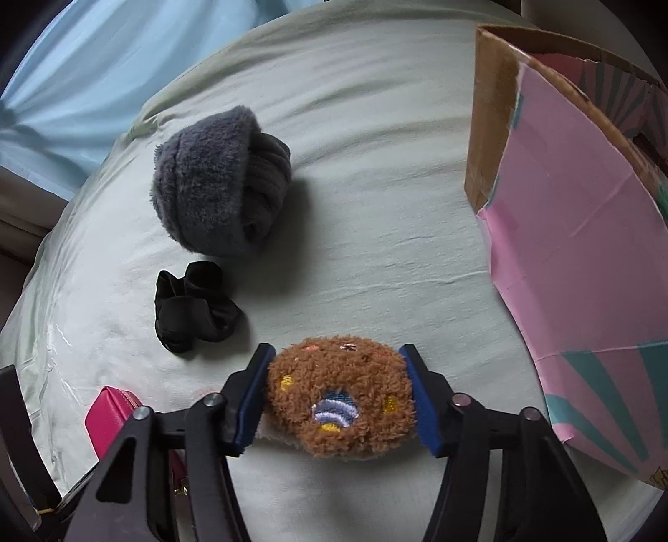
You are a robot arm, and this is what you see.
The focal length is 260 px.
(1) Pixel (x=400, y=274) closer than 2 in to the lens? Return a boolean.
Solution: False
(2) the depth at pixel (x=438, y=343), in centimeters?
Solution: 11.7 cm
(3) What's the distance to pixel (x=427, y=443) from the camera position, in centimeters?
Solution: 7.0 cm
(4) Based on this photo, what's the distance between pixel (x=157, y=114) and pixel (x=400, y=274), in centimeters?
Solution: 48.7 cm
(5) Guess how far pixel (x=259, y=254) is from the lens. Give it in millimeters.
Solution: 160 mm
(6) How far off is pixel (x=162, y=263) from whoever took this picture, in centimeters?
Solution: 18.9 cm
